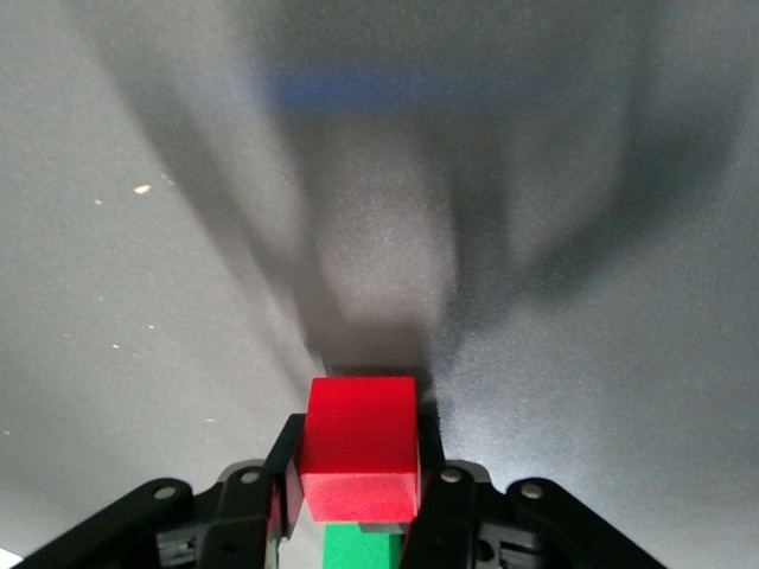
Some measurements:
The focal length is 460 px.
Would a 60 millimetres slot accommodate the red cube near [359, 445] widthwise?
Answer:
yes
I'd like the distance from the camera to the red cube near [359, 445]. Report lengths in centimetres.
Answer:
14 centimetres
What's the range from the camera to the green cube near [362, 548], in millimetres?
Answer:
179 millimetres
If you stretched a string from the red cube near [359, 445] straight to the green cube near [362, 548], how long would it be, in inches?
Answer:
3 inches
